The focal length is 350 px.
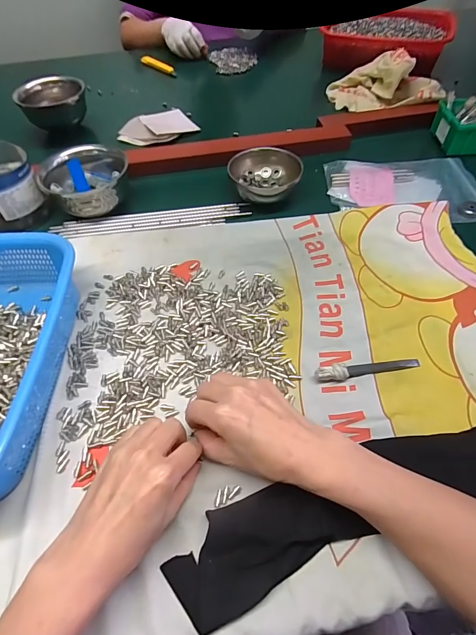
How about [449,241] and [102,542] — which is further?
[449,241]

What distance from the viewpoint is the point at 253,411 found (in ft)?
0.872

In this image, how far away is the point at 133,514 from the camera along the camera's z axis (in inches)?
8.91

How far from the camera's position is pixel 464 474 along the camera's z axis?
289mm

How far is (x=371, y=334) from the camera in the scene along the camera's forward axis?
381mm

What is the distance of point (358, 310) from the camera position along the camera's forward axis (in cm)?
40.1

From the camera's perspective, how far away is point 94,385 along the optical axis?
35.6cm

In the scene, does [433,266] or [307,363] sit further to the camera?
[433,266]

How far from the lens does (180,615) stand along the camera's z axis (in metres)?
0.247

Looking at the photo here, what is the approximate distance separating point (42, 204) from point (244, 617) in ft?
1.776

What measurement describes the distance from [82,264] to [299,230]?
29.3 centimetres

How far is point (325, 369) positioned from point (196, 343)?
0.140 meters

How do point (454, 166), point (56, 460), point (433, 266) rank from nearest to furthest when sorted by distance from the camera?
point (56, 460) < point (433, 266) < point (454, 166)

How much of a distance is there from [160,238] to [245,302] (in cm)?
16.0

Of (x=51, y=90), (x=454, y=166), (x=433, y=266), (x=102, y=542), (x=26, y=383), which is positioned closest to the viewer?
(x=102, y=542)

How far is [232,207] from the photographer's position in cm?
52.1

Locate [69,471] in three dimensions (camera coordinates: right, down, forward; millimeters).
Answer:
(-150, 137, 308)

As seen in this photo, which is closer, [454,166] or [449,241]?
[449,241]

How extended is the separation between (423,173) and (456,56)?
0.395m

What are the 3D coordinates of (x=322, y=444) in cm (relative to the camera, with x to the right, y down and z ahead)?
(6.4, 9.5, 26.0)

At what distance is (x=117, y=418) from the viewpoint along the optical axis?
333mm

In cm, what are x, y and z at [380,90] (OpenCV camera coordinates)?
(28.3, -45.0, 68.7)

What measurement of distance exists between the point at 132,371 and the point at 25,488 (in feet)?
0.436
